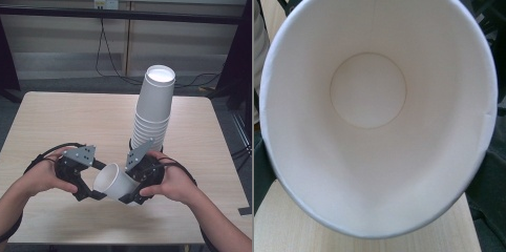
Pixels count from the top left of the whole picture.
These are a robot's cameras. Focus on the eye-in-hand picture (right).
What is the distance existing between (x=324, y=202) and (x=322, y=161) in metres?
0.020

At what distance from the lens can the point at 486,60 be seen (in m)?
0.076

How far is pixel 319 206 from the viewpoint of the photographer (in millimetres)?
82

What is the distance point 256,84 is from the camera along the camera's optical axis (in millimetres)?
178

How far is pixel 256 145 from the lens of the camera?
0.071 meters

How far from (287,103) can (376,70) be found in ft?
0.206

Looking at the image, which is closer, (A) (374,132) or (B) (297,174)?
(B) (297,174)

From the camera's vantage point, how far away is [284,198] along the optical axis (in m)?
0.194

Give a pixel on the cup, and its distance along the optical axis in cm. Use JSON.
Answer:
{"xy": [377, 117], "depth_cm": 14.7}

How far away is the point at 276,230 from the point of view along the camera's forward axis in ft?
0.588

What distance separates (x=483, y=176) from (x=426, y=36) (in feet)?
0.180

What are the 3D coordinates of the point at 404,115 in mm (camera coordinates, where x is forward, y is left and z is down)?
(137, -14, -6)

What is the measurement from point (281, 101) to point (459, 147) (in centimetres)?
6.8

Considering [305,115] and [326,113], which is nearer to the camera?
[305,115]

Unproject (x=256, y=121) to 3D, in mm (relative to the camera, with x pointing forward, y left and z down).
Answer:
(209, 122, -5)

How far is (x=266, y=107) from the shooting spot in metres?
0.071

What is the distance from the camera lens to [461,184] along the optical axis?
8.5cm

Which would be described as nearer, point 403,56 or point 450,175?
point 450,175
